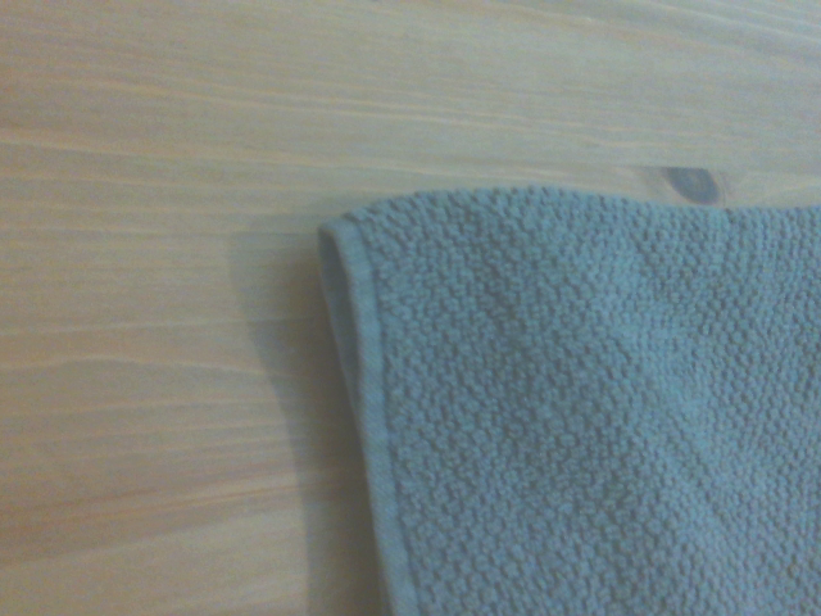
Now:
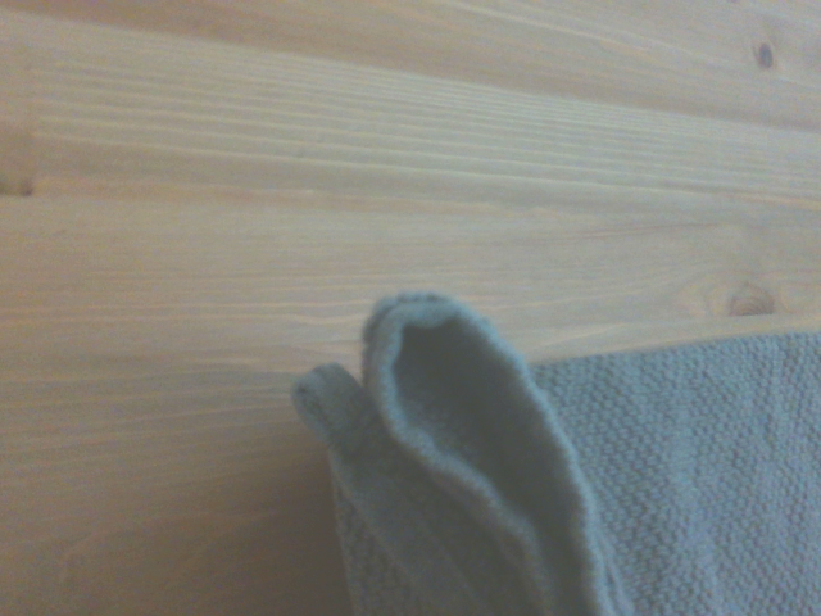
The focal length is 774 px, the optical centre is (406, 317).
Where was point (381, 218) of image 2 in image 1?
[656, 51]
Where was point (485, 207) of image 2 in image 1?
[737, 50]
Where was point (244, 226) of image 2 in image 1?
[550, 46]
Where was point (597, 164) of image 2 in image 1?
out of view
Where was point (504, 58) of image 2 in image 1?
out of view
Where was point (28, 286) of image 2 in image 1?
[393, 84]
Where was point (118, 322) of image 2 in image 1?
[461, 126]
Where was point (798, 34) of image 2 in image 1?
out of view
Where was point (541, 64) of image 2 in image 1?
out of view
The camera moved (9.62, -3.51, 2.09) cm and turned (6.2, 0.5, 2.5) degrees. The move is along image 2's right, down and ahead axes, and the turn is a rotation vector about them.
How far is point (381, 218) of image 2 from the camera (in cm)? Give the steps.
Match in image 1: (656, 51)
Lens distortion: small
Corrected for the turn = (656, 51) rotated by (-6.2, -0.5, -2.5) degrees = (631, 132)
Parallax in x = 631 - 381 = 250 px
Pixels from centre = 631 - 406 = 225 px
Depth = (focal length * move right - pixels from centre * move ahead) / parallax = (774 * 9.62 - 225 * 2.09) / 250 = (7445.88 - 470.25) / 250 = 6975.63 / 250 = 27.9 cm
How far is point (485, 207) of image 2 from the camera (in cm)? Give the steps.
Match in image 1: (737, 50)
Lens distortion: small
Corrected for the turn = (737, 50) rotated by (-6.2, -0.5, -2.5) degrees = (709, 128)
Parallax in x = 709 - 485 = 224 px
Pixels from centre = 709 - 406 = 303 px
Depth = (focal length * move right - pixels from centre * move ahead) / parallax = (774 * 9.62 - 303 * 2.09) / 224 = (7445.88 - 633.27) / 224 = 6812.61 / 224 = 30.4 cm
